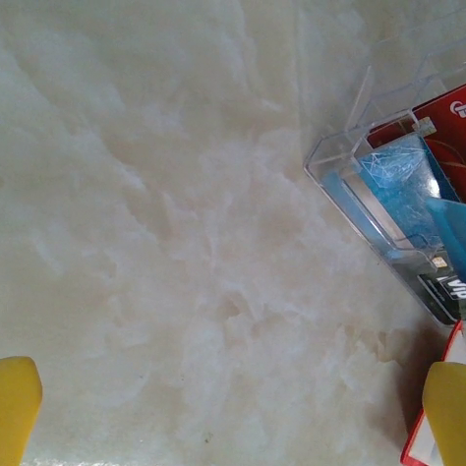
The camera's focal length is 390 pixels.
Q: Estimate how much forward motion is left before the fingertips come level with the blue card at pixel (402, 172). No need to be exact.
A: 13 cm.
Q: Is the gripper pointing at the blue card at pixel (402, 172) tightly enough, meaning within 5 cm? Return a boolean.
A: False
